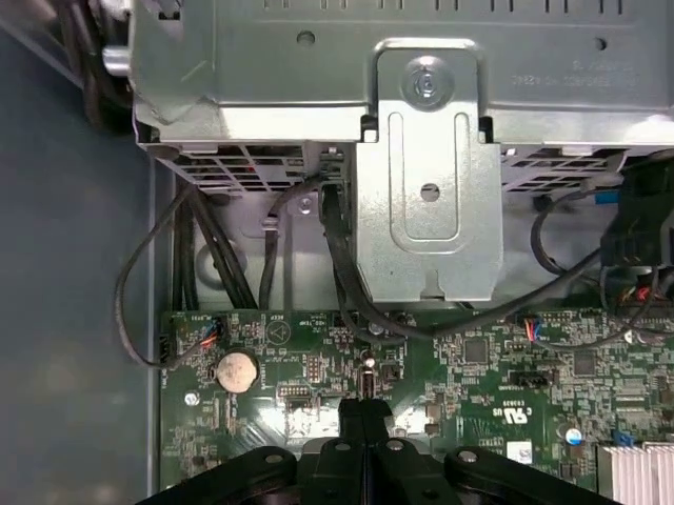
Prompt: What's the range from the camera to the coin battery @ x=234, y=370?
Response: 8.1 inches.

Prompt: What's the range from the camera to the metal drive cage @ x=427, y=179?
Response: 5.4 inches.

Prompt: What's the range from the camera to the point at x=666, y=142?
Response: 5.6 inches.

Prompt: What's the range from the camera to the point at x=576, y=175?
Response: 7.4 inches.

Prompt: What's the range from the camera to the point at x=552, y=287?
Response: 8.0 inches.

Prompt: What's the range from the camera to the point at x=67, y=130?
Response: 5.6 inches.

